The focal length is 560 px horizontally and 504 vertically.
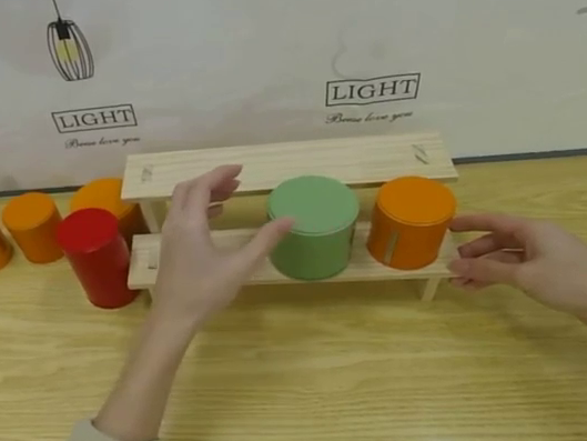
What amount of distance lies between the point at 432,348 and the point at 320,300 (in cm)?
10.3

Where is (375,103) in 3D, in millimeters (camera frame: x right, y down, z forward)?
(82, -135, 617)

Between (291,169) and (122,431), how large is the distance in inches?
11.58

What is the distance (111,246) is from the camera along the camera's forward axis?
0.495 meters

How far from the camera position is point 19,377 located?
0.486 meters

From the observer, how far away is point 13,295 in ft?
1.824

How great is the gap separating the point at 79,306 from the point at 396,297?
0.312 metres

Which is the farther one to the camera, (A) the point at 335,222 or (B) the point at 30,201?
(B) the point at 30,201

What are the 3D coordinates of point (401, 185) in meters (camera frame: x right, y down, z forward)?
(0.085, -0.032, 0.493)

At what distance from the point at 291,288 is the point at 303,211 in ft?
0.409

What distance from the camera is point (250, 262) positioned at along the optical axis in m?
0.405

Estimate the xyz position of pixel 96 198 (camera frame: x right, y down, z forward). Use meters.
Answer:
(-0.196, -0.025, 0.538)

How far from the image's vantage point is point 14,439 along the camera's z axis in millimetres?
449

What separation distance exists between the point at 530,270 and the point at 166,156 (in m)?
0.323

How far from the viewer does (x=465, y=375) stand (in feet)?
1.681

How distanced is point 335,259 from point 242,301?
0.114 meters

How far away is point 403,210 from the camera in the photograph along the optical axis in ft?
1.607

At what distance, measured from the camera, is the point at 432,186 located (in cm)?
49.6

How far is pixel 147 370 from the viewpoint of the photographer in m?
0.370
